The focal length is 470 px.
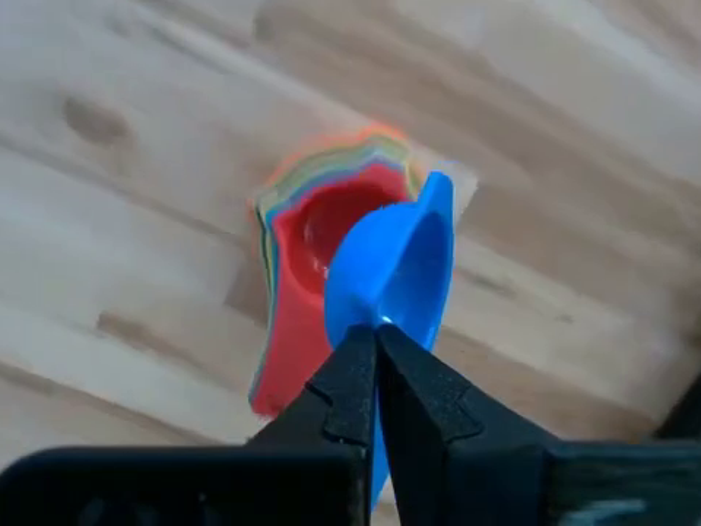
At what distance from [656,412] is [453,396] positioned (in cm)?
34.1

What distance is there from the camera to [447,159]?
266mm

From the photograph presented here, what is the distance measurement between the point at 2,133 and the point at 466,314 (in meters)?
0.279

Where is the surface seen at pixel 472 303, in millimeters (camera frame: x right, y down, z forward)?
(75, 25, 295)

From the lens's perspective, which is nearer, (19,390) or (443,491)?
(443,491)

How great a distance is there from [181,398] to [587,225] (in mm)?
271

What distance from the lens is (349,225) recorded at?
0.203 m

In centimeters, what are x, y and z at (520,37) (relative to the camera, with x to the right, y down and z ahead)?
(8.9, -11.8, 25.0)

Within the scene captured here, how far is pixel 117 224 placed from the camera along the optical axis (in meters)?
0.257

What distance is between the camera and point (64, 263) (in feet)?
0.855

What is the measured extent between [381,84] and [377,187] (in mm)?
83

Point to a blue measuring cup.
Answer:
(390, 266)

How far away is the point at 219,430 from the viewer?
30.5 centimetres

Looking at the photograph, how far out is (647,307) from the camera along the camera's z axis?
0.308 m

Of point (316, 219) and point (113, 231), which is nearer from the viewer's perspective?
point (316, 219)

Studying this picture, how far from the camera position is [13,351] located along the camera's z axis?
0.273 m

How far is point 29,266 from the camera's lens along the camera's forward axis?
259 millimetres
